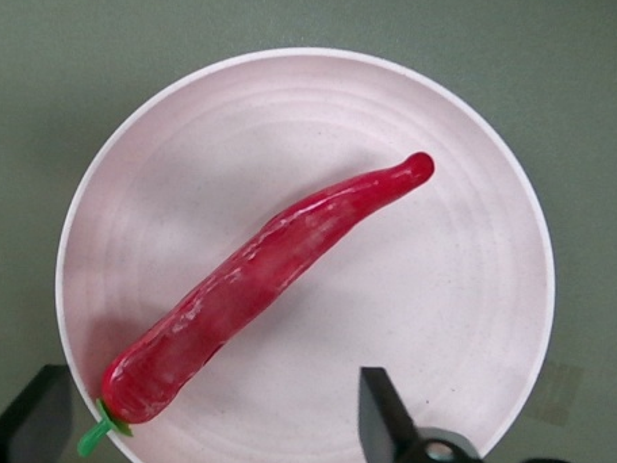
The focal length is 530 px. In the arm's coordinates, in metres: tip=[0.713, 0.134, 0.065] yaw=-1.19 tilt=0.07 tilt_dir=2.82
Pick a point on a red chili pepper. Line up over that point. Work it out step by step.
Red chili pepper: at (259, 279)
Going straight down, the gripper lands at: (228, 324)
Error right in the picture ≈ 0.012 m
Error up in the picture ≈ 0.018 m
Picture right, in the arm's axes = (cos(yaw), sin(yaw)) = (cos(-1.19), sin(-1.19)) = (0.372, -0.928)
Picture up, in the arm's axes = (-sin(yaw), cos(yaw)) = (0.928, 0.372)
Move = error right · picture right + error up · picture up = 0.012 · (0.372, -0.928) + 0.018 · (0.928, 0.372) = (0.021, -0.004) m
New position = tip + move = (0.713, 0.134) + (0.021, -0.004) = (0.734, 0.130) m
Distance to move = √(0.021² + (-0.004)²) = 0.021 m
Already lined up (within 0.02 m)? 0.021 ≥ 0.02, so no
